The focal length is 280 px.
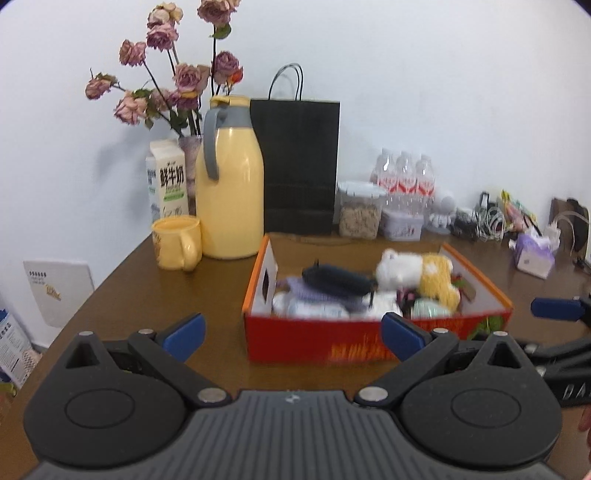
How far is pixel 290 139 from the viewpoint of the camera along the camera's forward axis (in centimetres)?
60.9

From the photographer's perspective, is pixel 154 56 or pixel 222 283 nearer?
pixel 222 283

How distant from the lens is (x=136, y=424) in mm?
43

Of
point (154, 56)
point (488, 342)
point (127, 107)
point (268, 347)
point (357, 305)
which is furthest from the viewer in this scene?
point (154, 56)

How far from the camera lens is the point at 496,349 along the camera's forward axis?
0.243 ft

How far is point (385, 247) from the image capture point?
473mm

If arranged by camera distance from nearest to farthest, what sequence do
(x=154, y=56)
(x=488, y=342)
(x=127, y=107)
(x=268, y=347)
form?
(x=488, y=342) < (x=268, y=347) < (x=127, y=107) < (x=154, y=56)

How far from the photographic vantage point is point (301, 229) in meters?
0.68

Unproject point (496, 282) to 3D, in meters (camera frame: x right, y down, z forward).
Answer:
(0.439, 0.078, 0.473)

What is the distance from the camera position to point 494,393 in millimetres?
49

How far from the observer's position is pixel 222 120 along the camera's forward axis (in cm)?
46.1

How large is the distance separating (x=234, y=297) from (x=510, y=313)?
39.6 centimetres

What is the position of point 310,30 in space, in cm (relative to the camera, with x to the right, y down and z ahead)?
(4.8, -59.7, 58.7)

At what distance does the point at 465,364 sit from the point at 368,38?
0.84m

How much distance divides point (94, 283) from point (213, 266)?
672mm

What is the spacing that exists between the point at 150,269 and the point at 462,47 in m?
1.09

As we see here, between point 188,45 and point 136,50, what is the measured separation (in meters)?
0.23

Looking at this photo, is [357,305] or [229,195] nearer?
[357,305]

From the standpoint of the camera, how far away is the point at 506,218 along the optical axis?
0.75m

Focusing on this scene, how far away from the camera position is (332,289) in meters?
0.31

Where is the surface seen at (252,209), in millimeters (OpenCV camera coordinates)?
(-80, -73, 532)

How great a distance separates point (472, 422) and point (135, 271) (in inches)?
21.50

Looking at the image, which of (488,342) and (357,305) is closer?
(488,342)
